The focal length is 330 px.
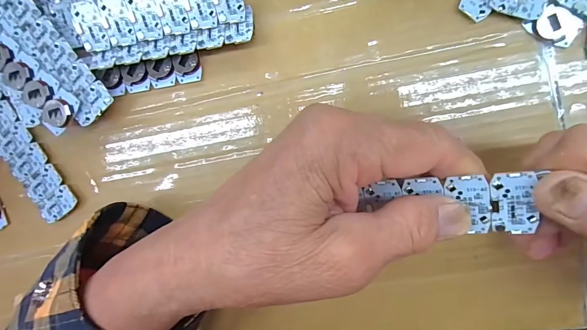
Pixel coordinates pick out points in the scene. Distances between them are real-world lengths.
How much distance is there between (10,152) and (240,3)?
0.640ft

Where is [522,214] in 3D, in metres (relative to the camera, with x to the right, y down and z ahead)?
(0.099, 0.021, 0.137)

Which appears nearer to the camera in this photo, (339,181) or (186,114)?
(339,181)

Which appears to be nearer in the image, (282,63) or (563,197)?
(563,197)

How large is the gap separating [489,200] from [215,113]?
6.64 inches

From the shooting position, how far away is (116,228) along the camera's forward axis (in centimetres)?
22.4

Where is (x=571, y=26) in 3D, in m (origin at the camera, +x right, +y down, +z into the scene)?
(0.159, -0.079, 0.179)

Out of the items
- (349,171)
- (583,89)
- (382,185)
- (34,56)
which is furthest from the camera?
(34,56)

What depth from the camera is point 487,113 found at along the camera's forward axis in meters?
0.195

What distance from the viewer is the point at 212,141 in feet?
0.745

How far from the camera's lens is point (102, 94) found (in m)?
0.216

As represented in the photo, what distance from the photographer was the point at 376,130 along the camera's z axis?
118mm

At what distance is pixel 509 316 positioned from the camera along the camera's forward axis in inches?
8.26

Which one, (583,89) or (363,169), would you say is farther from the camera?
(583,89)

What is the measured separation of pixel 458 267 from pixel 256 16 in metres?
0.209

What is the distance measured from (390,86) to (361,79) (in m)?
0.019

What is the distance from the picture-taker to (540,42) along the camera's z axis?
187 millimetres

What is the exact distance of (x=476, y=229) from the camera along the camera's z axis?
5.80 inches

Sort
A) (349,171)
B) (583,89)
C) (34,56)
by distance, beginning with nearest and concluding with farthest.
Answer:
(349,171) → (583,89) → (34,56)

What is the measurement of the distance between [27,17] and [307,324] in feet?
0.904

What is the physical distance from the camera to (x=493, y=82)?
0.193 m

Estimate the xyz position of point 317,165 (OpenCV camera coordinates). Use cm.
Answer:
(0.8, 0.0, 11.3)

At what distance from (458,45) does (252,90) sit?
0.132 m
